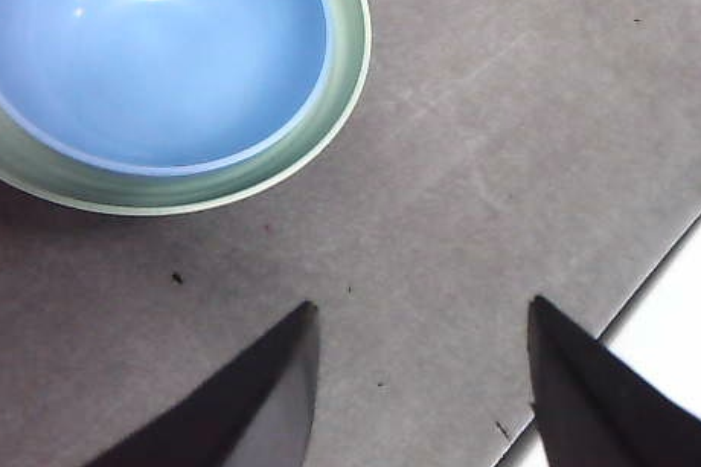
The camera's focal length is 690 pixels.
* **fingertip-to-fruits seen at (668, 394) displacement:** No fruits in this image
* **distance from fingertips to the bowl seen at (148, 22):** 261 millimeters
